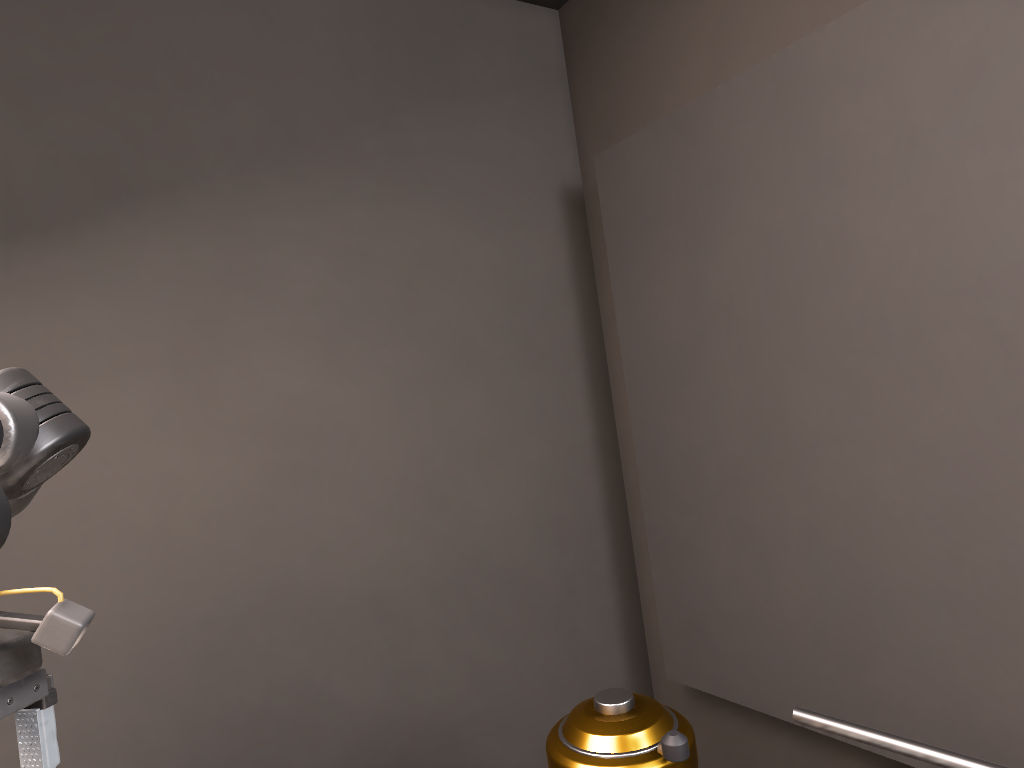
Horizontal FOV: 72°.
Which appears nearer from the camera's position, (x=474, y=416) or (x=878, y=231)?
(x=878, y=231)

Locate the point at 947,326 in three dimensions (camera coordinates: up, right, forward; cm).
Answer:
(10.1, 76.5, 123.4)

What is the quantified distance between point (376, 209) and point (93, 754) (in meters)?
1.335

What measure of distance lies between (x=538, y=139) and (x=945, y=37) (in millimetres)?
1139

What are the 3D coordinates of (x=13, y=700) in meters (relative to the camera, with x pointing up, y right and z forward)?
(-0.215, -0.338, 0.477)

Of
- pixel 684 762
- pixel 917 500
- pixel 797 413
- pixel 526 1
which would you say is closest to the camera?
pixel 684 762

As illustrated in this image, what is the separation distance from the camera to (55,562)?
1.371 meters

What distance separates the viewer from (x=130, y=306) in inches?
58.34

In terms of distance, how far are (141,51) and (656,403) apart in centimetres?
145.6

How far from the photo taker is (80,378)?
1.421 meters

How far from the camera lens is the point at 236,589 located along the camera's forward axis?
1543 millimetres

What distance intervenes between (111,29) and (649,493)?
167.3cm

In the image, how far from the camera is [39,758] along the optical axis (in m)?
0.507

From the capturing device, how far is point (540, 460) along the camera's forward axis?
2.009 meters

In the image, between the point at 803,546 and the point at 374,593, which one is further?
the point at 374,593

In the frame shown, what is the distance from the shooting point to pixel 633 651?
2.128m

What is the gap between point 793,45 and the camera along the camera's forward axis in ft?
4.668

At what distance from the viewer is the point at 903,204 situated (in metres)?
1.275

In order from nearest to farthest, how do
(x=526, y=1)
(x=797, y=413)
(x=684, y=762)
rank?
(x=684, y=762), (x=797, y=413), (x=526, y=1)

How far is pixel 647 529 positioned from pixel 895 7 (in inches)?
51.28

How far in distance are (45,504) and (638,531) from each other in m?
1.519

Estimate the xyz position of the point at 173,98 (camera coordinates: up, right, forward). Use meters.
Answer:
(0.636, -0.754, 1.566)

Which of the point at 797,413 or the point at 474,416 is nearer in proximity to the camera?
the point at 797,413
